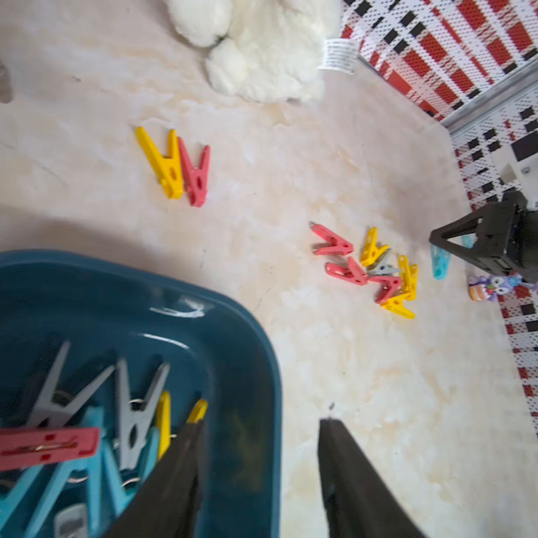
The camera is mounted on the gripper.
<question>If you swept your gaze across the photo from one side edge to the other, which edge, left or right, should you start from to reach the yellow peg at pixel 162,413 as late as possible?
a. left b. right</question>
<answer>b.</answer>
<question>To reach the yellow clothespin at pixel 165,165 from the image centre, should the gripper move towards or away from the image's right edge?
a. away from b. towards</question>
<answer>a.</answer>
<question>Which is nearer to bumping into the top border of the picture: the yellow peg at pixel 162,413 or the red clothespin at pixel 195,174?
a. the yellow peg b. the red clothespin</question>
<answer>b.</answer>
